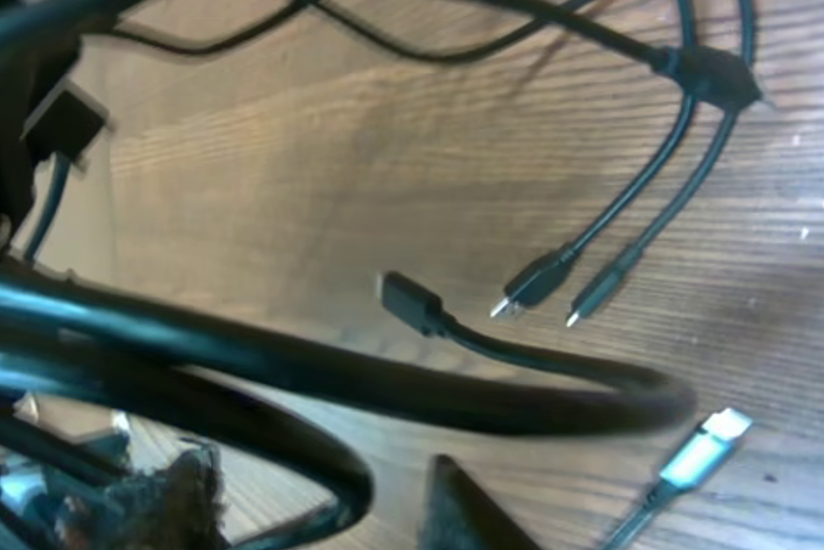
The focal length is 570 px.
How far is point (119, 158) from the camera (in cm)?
69.6
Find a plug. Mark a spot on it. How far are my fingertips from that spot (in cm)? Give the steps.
Where the fingertips would meet: at (327, 481), depth ≈ 9.5 cm
Plug: at (540, 276), depth ≈ 26.2 cm
Forward = object depth − fingertip depth = 26.2 − 9.5 = 16.7 cm
Right of the fingertips ≈ 9.8 cm
Down from the fingertips ≈ -3.3 cm
Total distance = √(forward² + right² + down²) = √(16.7² + 9.8² + (-3.3)²) = 19.6 cm
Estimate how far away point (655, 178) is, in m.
0.219
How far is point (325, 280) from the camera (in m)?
0.391
